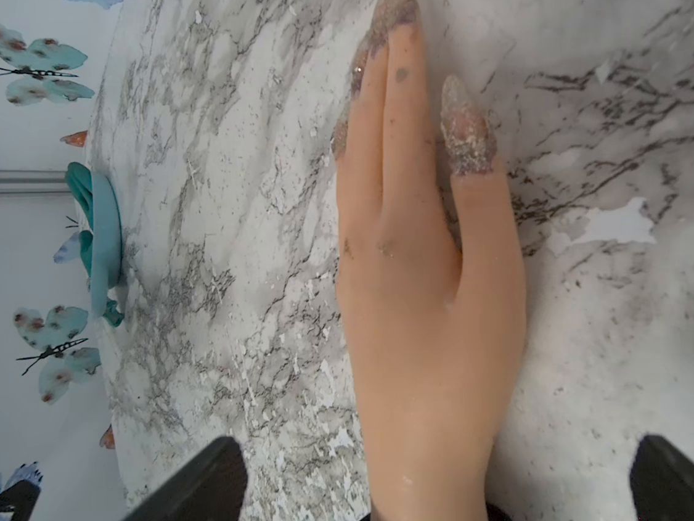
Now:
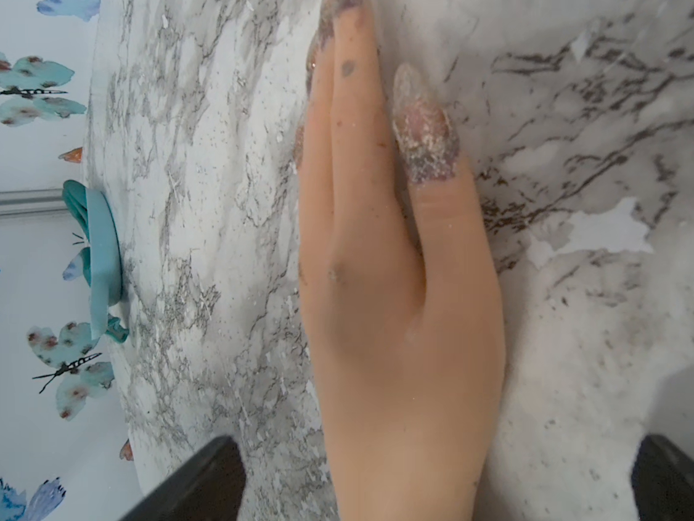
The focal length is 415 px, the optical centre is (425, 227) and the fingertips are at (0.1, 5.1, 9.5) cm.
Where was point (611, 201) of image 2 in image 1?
[622, 200]
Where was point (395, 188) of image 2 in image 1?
[437, 179]
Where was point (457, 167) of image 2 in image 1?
[494, 164]
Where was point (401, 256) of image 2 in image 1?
[441, 238]
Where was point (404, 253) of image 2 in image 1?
[443, 236]
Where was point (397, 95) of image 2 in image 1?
[445, 101]
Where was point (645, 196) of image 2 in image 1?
[651, 197]
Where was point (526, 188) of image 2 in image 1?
[550, 187]
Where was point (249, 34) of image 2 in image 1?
[289, 36]
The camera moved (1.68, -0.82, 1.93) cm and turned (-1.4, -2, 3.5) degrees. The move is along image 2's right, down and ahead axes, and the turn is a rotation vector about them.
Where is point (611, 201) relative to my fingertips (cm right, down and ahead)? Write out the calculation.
Same point in image 1: (622, 200)
Lens distortion: small
Corrected for the turn = (622, 200) rotated by (1.4, 2, -3.5) degrees = (638, 177)
Disparity in x = 638 - 611 = 27 px
Pixels from centre = 638 - 425 = 213 px
Depth = (focal length × move right - pixels from centre × move ahead) / disparity = (415 × 1.68 - 213 × 1.93) / 27 = (697.2 - 411.09) / 27 = 286.11 / 27 = 10.6 cm
Right of the camera = (x - centre x) × depth / focal length = (611 - 425) × 10.6 / 415 = 4.8 cm
Down from the camera = (y - centre y) × depth / focal length = (201 - 227) × 10.6 / 415 = -0.7 cm
Offset = (right, down, depth) - fingertips = (4.8, -0.7, 10.6) - (0.1, 5.1, 9.5) = (4.7, -5.8, 1.1) cm
Between the fingers? no
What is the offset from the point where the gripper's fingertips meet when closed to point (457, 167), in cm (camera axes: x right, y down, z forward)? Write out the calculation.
Same point in image 1: (494, 164)
Lens distortion: small
Corrected for the turn = (494, 164) rotated by (1.4, 2, -3.5) degrees = (505, 149)
Disparity in x = 505 - 457 = 48 px
Pixels from centre = 505 - 425 = 80 px
Depth = (focal length × move right - pixels from centre × move ahead) / disparity = (415 × 1.68 - 80 × 1.93) / 48 = (697.2 - 154.4) / 48 = 542.8 / 48 = 11.3 cm
Right of the camera = (x - centre x) × depth / focal length = (457 - 425) × 11.3 / 415 = 0.9 cm
Down from the camera = (y - centre y) × depth / focal length = (167 - 227) × 11.3 / 415 = -1.6 cm
Offset = (right, down, depth) - fingertips = (0.9, -1.6, 11.3) - (0.1, 5.1, 9.5) = (0.8, -6.7, 1.8) cm
Between the fingers? no
